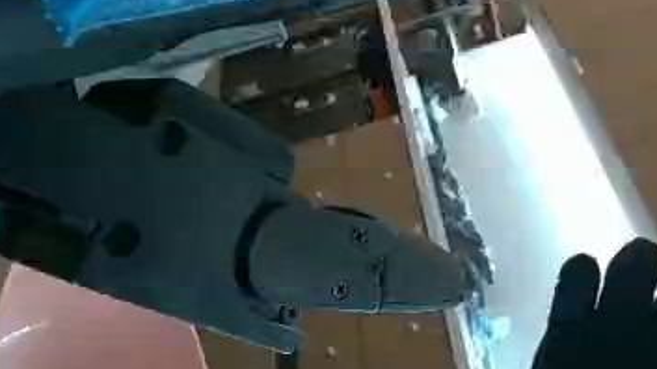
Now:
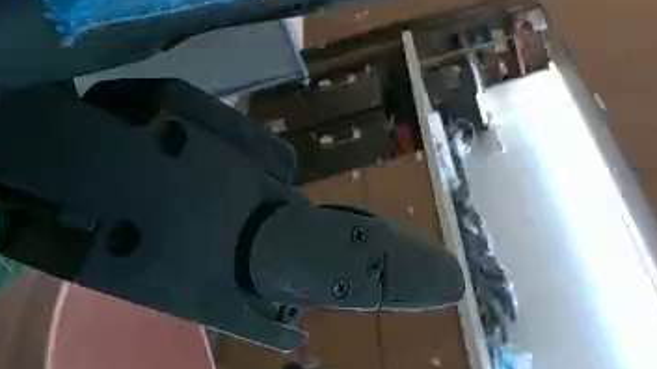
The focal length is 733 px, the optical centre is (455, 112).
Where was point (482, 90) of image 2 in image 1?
[459, 54]
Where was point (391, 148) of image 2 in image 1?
[367, 112]
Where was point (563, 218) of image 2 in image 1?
[539, 183]
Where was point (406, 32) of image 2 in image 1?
out of view
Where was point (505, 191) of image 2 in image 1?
[482, 155]
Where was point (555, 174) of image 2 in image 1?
[532, 138]
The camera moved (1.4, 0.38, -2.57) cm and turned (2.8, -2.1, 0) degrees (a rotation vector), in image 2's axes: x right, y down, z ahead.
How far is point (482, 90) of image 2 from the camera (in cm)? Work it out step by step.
Same point in image 1: (459, 54)
Lens distortion: small
Corrected for the turn = (459, 54) rotated by (-2.8, 2.1, 0) degrees = (486, 90)
Shift in x = 486 - 482 = 4 px, too small to triangulate
Estimated depth ≈ 376.2 cm
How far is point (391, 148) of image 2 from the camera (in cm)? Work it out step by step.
Same point in image 1: (367, 112)
Lens distortion: small
Corrected for the turn = (367, 112) rotated by (-2.8, 2.1, 0) degrees = (394, 148)
Shift in x = 394 - 391 = 3 px, too small to triangulate
Estimated depth ≈ 327.5 cm
